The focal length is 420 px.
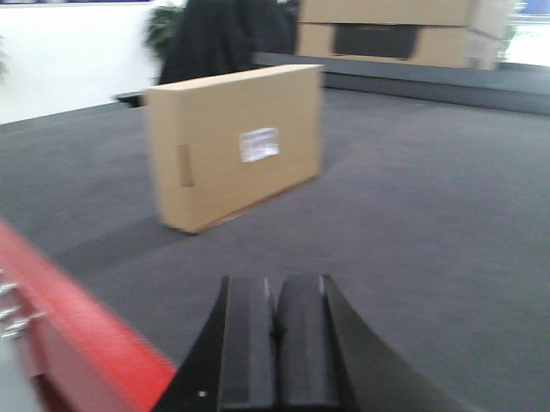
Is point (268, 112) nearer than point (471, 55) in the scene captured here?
Yes

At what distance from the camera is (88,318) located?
0.335 m

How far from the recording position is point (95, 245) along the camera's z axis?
1.428 ft

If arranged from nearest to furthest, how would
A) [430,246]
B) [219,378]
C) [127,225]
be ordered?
1. [219,378]
2. [430,246]
3. [127,225]

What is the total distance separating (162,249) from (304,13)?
3.481 ft

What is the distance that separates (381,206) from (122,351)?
1.047 feet

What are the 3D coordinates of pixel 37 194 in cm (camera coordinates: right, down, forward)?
(-30.6, 0.3, 55.7)

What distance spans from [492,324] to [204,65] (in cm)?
135.8

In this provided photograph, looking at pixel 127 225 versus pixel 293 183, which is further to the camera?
pixel 293 183

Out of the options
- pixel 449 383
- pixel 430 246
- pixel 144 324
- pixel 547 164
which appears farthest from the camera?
pixel 547 164

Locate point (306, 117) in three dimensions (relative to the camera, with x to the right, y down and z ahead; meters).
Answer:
(0.041, -0.094, 0.536)

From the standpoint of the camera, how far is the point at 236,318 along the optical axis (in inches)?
3.73

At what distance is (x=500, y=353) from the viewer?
297mm

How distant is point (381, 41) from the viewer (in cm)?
115.7

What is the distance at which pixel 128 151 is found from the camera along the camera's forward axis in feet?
2.302

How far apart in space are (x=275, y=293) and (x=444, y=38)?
944 mm

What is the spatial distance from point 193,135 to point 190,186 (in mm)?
55

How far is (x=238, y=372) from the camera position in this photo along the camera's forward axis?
79 millimetres

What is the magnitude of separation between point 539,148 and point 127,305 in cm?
63.5

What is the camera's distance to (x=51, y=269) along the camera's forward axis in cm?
38.3

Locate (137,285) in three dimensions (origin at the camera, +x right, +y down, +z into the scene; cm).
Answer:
(-11.9, 8.2, 37.5)

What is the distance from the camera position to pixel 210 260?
40.5cm

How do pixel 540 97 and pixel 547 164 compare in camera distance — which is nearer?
pixel 547 164
